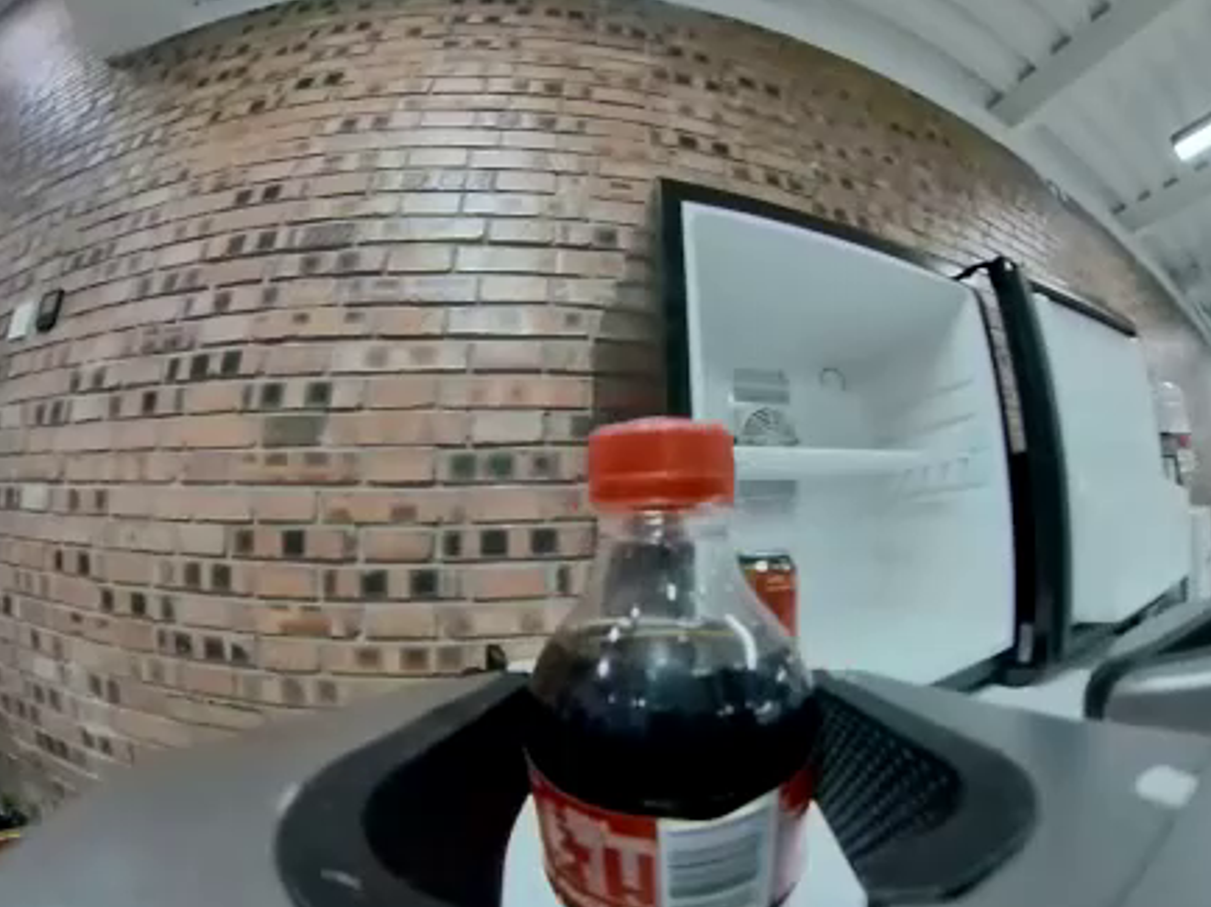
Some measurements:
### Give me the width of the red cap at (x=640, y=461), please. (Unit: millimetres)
approx. 18 mm

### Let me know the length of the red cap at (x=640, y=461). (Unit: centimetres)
approx. 3.2 cm

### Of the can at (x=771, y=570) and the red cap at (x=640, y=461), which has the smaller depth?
the red cap

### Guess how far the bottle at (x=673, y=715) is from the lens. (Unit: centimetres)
approx. 7.7 cm

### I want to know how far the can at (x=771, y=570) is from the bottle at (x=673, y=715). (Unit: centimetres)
approx. 30.6 cm

